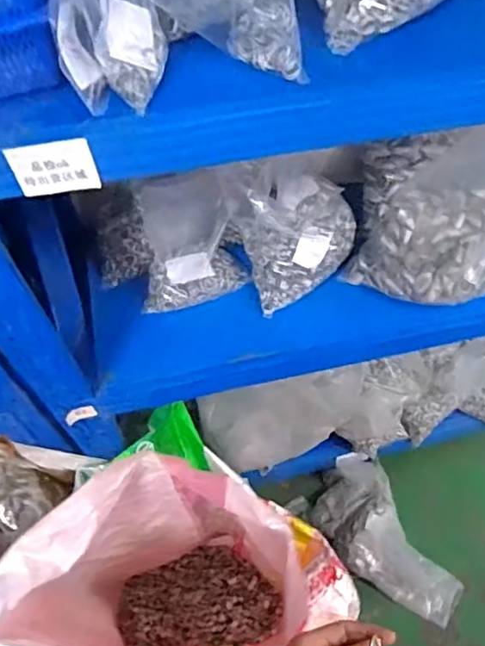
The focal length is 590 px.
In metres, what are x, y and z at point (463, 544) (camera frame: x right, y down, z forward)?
(0.589, 0.591, 1.419)

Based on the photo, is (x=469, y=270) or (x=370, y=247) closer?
(x=469, y=270)

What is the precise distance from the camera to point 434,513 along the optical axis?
58.07 inches

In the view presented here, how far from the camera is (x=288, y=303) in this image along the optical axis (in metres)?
1.07

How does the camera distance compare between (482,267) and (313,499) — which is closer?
(482,267)

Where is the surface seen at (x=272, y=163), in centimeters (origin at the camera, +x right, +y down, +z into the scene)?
(5.9, -24.2, 97.7)

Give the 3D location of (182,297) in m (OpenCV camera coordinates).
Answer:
(-0.094, -0.034, 1.084)

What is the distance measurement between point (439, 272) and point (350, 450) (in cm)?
55.5

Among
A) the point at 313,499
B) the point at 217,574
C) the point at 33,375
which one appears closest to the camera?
the point at 33,375

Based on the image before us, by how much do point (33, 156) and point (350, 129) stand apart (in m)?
0.33

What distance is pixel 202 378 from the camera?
3.469ft

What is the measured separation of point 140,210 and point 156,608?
2.247 feet

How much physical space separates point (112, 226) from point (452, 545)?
1130 mm

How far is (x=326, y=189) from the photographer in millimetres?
1057

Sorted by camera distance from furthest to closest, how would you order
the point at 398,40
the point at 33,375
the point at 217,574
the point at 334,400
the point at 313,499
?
the point at 313,499
the point at 334,400
the point at 217,574
the point at 33,375
the point at 398,40

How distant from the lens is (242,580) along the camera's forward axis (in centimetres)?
104.5

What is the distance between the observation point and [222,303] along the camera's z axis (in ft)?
3.58

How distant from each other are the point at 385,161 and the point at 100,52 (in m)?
0.59

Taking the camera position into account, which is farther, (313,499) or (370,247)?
(313,499)

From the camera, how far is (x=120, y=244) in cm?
111.7

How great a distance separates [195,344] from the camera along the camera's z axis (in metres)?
1.07

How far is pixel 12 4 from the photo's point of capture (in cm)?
62.8

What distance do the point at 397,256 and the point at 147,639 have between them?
794 mm
